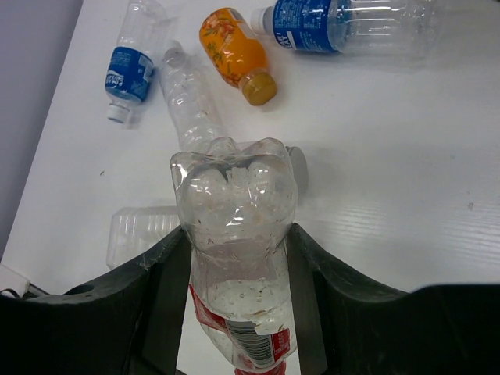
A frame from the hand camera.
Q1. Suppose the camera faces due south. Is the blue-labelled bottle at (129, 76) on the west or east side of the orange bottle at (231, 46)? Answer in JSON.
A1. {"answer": "east"}

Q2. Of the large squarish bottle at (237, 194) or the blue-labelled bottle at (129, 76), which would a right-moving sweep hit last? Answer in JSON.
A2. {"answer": "the large squarish bottle"}

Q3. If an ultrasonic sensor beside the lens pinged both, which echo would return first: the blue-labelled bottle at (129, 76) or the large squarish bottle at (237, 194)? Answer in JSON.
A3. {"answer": "the large squarish bottle"}

